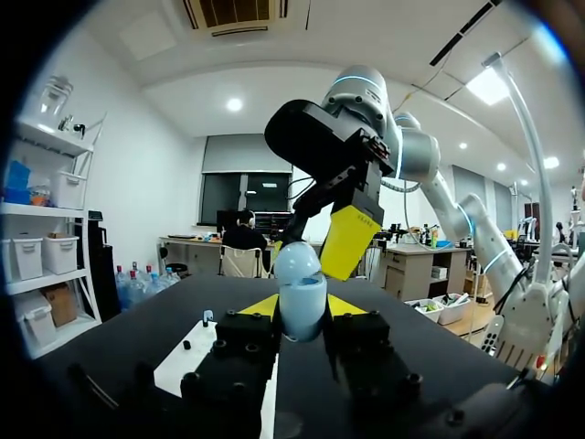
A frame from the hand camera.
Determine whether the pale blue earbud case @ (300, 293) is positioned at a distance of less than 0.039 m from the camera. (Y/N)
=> N
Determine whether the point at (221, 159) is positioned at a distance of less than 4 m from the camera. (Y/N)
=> Y
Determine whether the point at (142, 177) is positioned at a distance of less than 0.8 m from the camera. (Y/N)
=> N
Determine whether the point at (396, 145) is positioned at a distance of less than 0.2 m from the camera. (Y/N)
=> N
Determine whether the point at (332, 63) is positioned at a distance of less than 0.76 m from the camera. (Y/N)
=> N
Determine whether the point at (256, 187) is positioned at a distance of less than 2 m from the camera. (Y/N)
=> N
